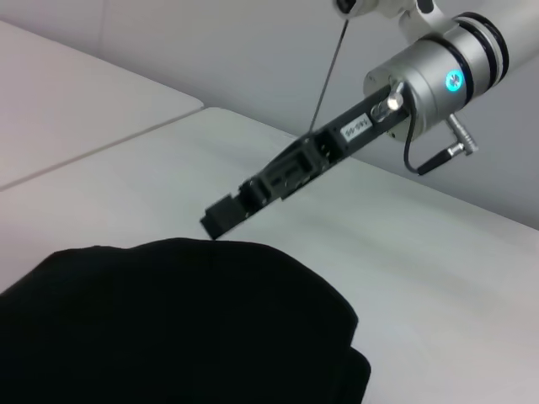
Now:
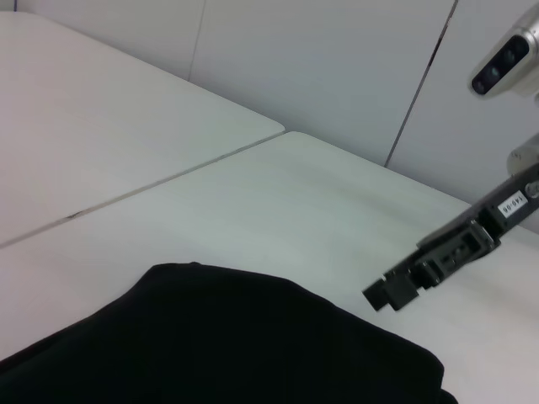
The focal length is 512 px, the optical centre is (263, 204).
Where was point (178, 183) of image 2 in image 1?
[85, 164]
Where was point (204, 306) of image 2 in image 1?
[108, 290]
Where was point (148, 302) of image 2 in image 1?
[44, 290]
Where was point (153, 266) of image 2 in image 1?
[53, 252]
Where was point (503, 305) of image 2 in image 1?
[420, 263]
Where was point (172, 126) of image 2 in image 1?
[79, 105]
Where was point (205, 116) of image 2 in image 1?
[116, 94]
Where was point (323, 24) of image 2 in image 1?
out of view
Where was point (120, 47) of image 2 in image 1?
[21, 25]
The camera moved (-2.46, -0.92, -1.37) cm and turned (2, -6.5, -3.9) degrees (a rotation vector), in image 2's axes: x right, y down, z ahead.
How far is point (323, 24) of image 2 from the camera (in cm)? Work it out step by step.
In image 1: out of view, so can't triangulate
Depth by eye ≈ 78.0 cm
